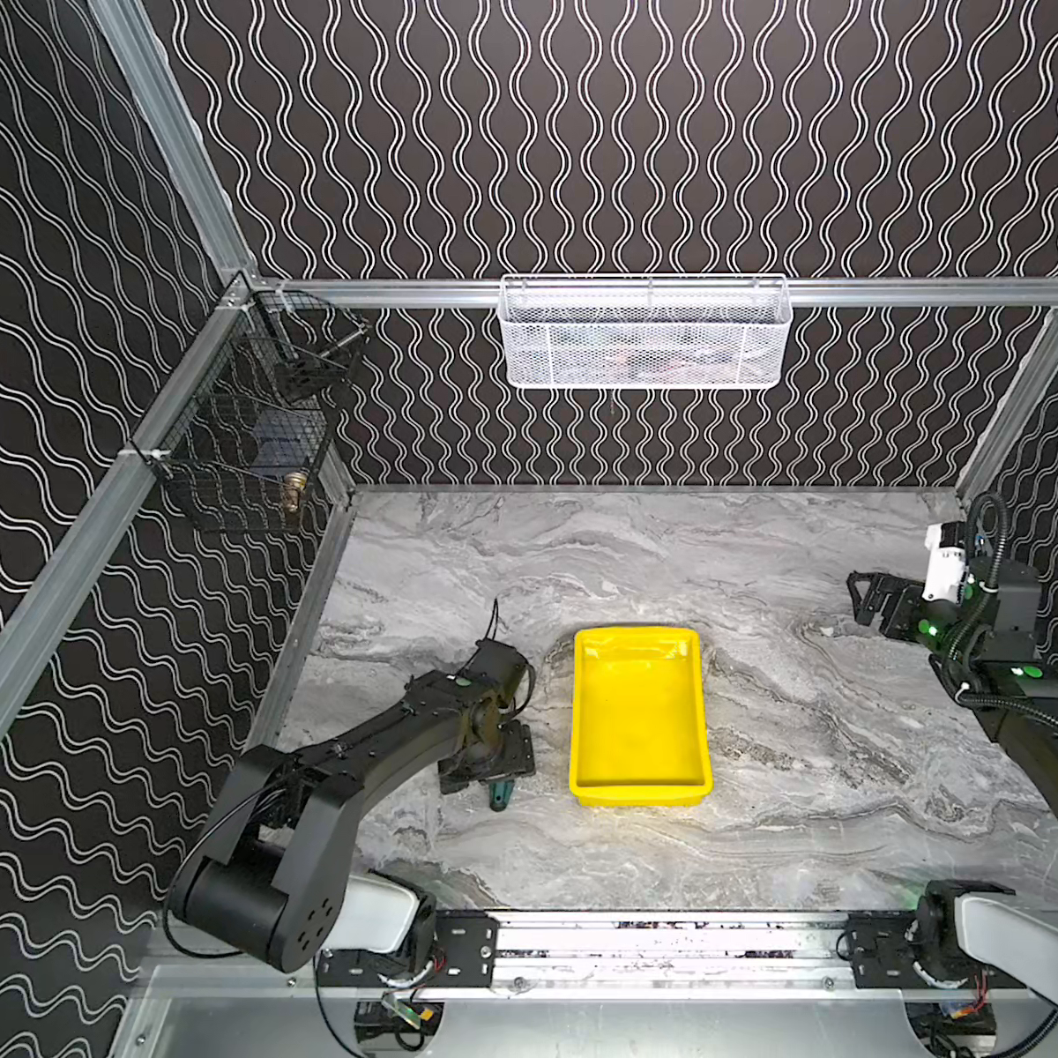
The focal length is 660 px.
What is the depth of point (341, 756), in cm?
49.6
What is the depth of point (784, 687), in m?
0.978
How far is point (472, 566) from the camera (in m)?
1.122
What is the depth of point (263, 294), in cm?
93.2
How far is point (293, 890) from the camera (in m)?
0.427
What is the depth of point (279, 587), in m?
1.059
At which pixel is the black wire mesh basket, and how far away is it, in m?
(256, 431), 0.925 m
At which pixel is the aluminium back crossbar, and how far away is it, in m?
(268, 294), 0.928 m
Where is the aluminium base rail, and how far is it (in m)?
(542, 956), 0.771 m
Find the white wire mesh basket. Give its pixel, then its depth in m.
(644, 332), 0.616 m
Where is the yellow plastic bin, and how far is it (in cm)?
(641, 726), 92.7 cm
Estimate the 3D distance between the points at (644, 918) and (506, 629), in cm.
45.4
